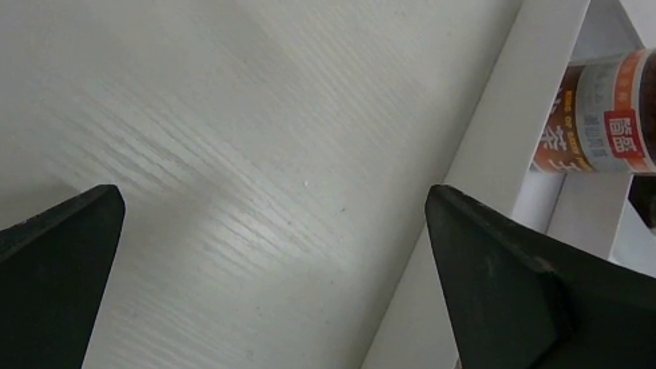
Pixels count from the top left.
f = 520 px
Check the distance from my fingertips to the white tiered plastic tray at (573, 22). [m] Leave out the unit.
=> 0.201
